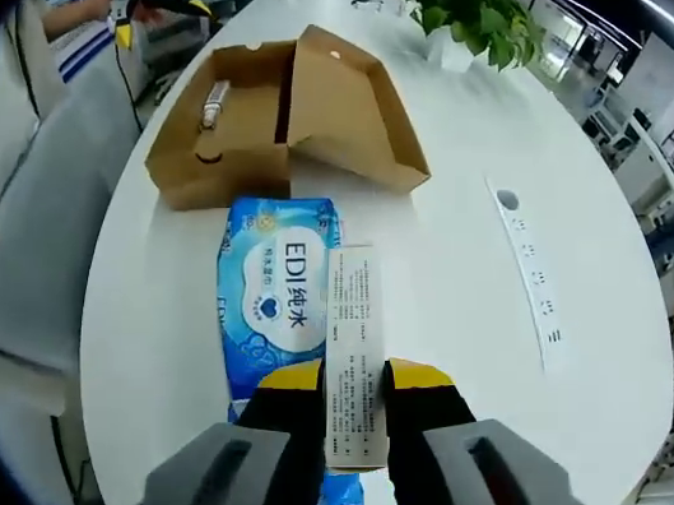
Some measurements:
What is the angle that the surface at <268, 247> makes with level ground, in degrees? 2
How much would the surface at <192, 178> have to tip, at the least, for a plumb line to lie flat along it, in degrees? 1
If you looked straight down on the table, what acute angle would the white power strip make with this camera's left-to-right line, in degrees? 84
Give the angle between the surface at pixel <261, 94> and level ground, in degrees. 1
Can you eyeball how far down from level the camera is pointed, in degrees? 64
